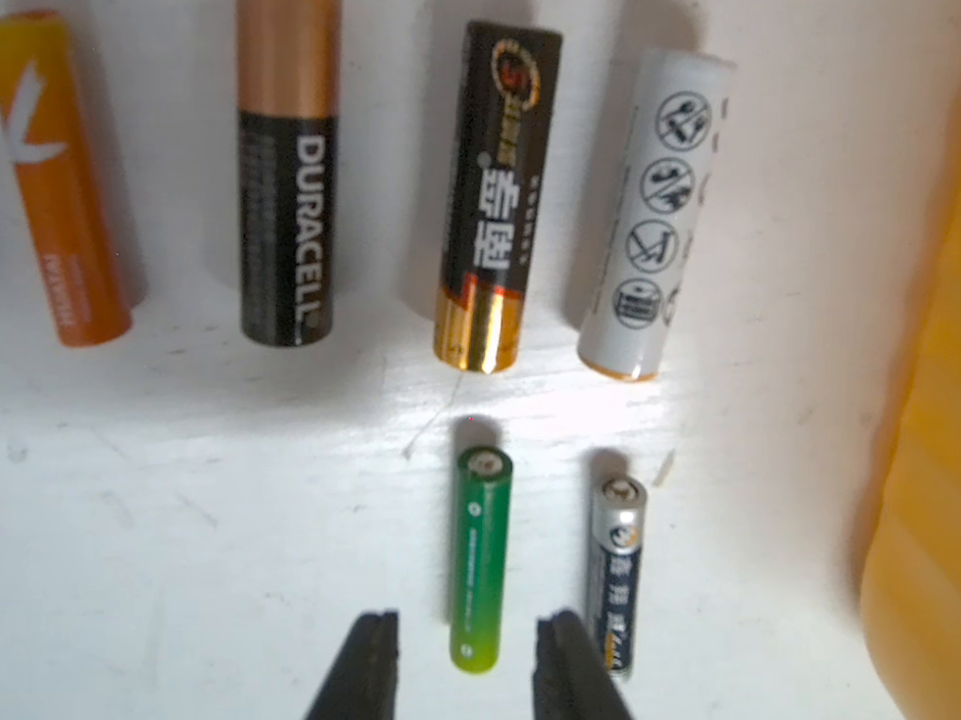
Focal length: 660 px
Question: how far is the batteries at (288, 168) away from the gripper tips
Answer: Close to 68 millimeters.

